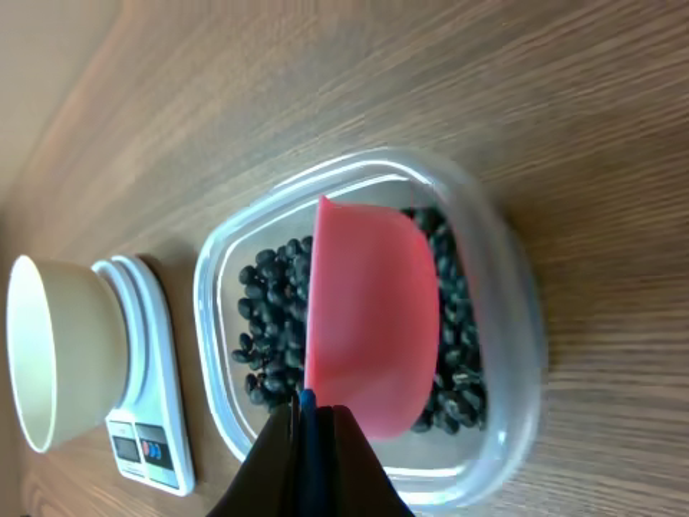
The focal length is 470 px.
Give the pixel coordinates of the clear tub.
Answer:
(508,287)

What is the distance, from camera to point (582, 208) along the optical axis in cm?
17.9

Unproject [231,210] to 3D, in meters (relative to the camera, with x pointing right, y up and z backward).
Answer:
(-0.083, 0.035, -0.338)

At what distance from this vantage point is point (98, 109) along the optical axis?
0.517 m

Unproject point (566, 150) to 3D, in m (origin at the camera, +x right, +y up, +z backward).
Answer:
(0.084, 0.041, -0.182)

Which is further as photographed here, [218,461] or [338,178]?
[218,461]

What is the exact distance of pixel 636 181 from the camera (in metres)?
0.167

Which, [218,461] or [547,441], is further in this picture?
[218,461]

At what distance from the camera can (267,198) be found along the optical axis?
19.2 centimetres

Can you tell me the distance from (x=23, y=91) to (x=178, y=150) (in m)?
0.351

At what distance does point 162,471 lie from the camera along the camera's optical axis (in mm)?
399

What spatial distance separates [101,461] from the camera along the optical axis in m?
0.561

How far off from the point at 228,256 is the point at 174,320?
0.689 feet

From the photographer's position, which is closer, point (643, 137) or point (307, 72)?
point (643, 137)

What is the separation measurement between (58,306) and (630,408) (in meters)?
0.359

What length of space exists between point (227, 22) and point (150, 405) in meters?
0.320

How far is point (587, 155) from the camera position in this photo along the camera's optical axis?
177 millimetres

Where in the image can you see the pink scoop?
(371, 316)

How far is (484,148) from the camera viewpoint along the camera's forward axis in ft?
0.669
